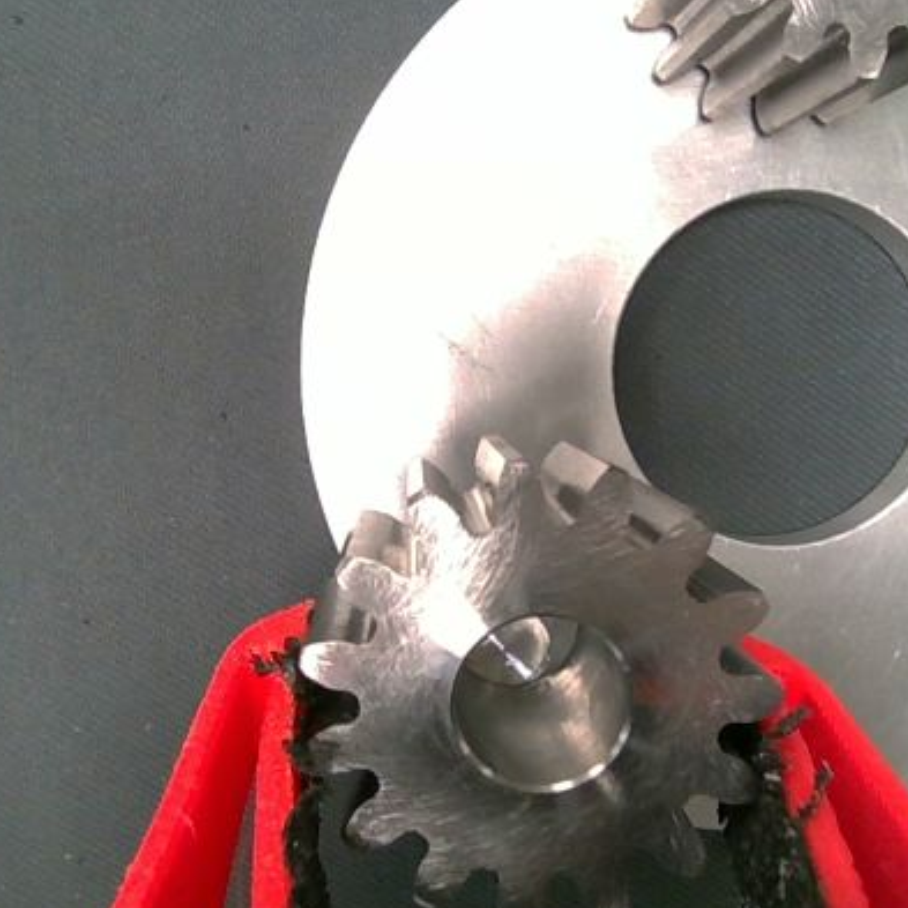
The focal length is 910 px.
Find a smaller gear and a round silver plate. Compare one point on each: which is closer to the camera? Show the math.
Smaller gear: at (583, 733), depth ≈ 8.0 cm
Round silver plate: at (521, 172), depth ≈ 12.5 cm
Comparison: 8.0 < 12.5
Closer to the camera: smaller gear
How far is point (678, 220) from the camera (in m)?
0.13
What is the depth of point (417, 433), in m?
0.13
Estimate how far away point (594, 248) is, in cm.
12.7
